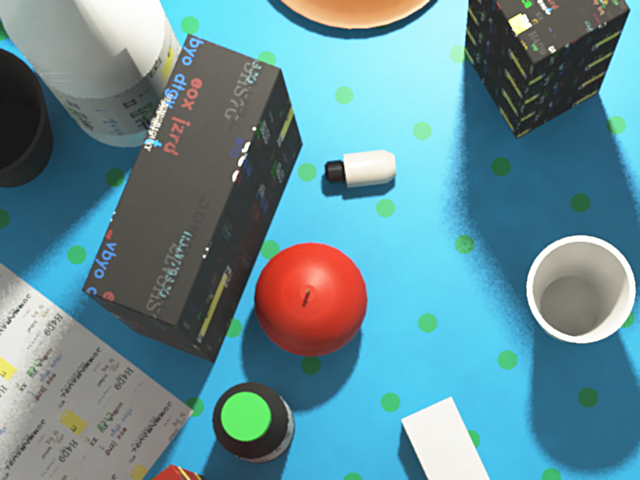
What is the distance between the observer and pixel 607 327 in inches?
52.46

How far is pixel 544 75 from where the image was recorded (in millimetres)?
1262

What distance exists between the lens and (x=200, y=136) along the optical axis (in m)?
1.208

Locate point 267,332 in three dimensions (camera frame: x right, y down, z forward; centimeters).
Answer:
(-3.4, 6.1, 137.5)

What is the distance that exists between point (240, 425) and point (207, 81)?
224 mm

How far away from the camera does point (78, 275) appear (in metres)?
1.431

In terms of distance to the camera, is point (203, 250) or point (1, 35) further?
point (1, 35)

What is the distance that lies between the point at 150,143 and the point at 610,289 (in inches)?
13.50

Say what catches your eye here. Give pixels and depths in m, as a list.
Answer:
- box (542, 54): 1.213 m

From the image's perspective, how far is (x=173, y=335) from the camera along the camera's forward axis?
1.281 metres

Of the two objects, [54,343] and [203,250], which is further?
[54,343]

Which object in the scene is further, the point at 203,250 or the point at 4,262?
the point at 4,262

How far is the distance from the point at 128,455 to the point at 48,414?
2.42 inches

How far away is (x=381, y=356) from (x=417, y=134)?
0.507 feet

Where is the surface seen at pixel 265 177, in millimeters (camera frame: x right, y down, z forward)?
(-34, -39, 1318)

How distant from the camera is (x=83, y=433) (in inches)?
55.69

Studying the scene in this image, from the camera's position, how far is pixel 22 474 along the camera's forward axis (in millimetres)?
1412

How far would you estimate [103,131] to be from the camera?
4.571ft
